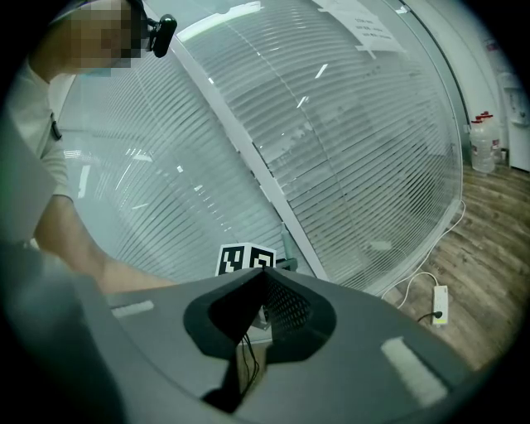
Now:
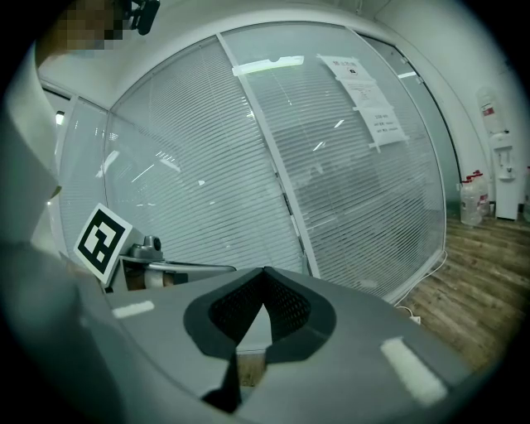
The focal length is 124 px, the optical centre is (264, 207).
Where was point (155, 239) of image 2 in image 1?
moved
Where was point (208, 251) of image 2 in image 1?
[160, 246]
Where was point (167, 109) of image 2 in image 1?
out of view
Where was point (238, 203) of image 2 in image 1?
[168, 171]
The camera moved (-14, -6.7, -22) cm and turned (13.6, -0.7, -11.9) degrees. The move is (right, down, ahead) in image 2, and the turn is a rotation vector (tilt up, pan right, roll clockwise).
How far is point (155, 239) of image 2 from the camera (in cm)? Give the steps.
Same point in image 1: it moved, so can't triangulate
Estimated depth ≈ 14.2 cm
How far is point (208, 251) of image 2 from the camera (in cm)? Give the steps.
Same point in image 1: (160, 246)
Lens distortion: too large to triangulate
Estimated depth ≈ 57.1 cm
